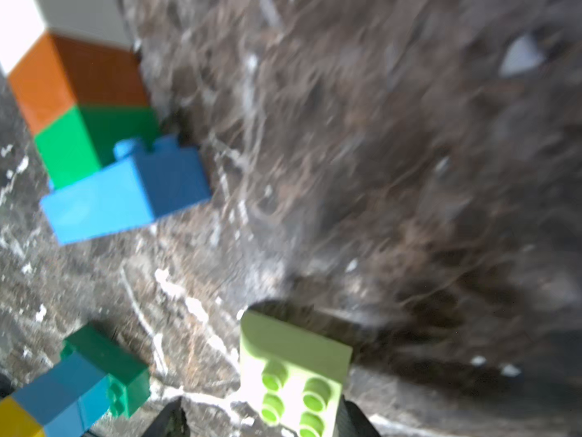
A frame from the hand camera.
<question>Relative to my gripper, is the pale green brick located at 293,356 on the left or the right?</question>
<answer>right</answer>
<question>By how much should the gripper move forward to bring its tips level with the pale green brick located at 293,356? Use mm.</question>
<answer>15 mm</answer>
